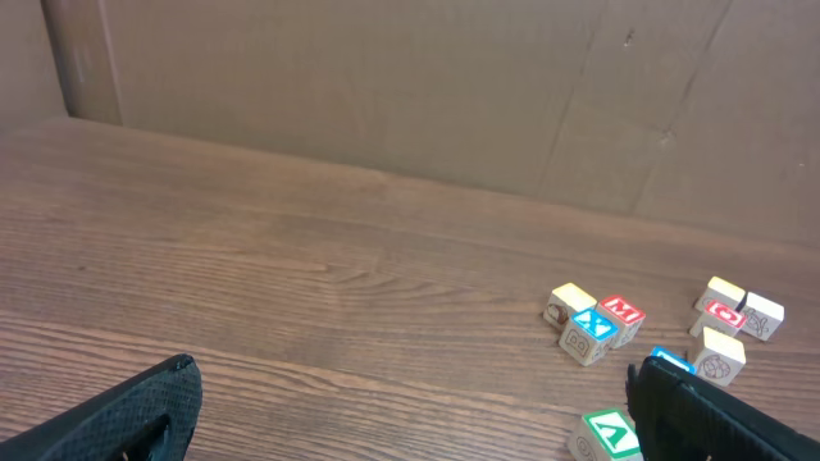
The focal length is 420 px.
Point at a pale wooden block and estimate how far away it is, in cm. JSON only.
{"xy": [570, 300], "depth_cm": 36.2}
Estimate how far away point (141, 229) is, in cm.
40.3
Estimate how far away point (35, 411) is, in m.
0.238
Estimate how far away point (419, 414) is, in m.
0.277
